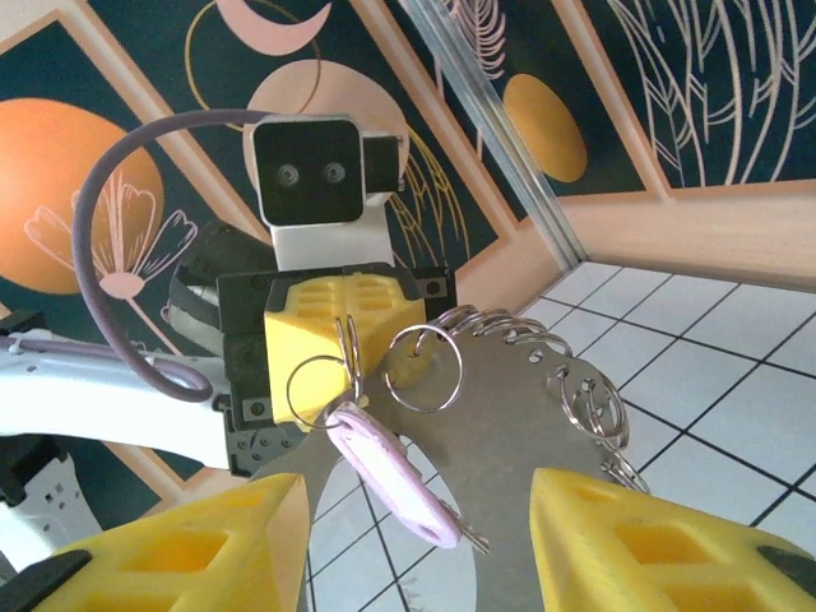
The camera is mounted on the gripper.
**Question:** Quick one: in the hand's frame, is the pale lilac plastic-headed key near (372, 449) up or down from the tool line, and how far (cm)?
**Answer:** down 2.1 cm

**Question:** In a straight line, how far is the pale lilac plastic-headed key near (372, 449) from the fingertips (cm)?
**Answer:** roughly 4.4 cm

